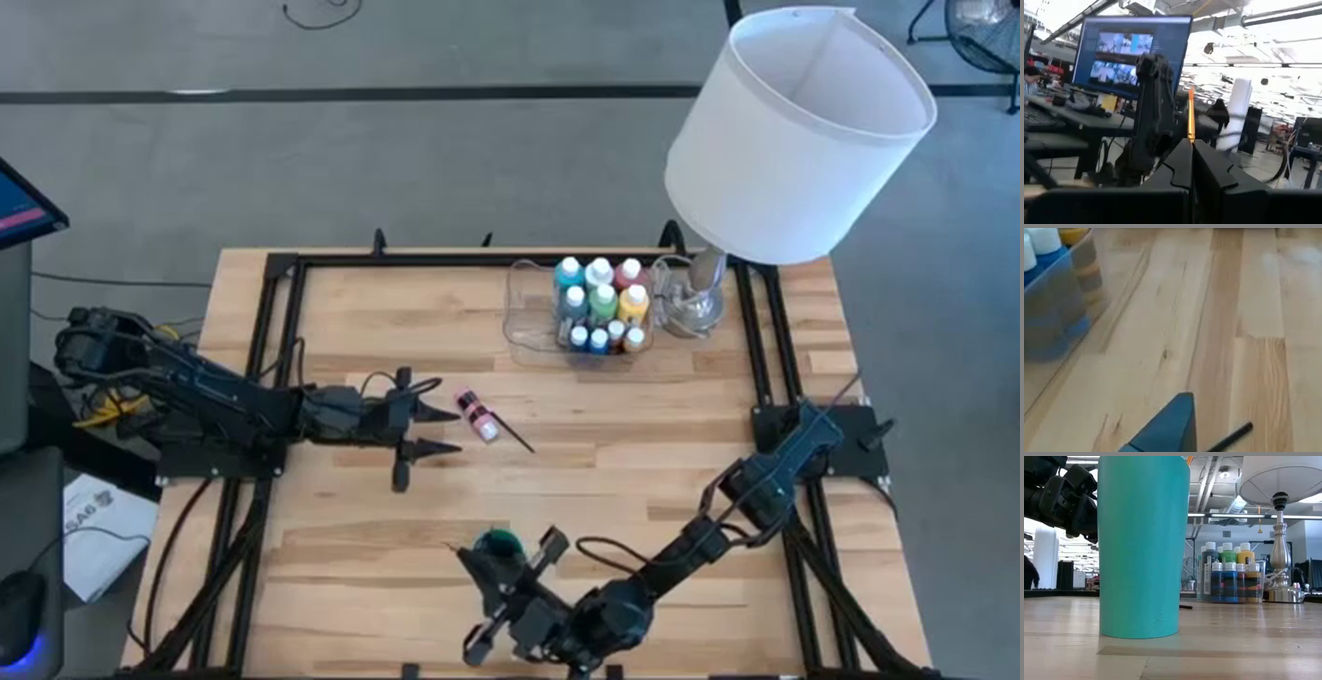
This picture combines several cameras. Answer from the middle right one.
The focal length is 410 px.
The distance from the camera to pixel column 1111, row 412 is 30.3 centimetres.
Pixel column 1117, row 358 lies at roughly 35.6 centimetres from the camera.
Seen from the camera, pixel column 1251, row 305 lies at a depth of 40.4 centimetres.
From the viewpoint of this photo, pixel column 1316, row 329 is 35.8 centimetres away.
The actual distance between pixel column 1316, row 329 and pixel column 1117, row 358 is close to 17.8 centimetres.
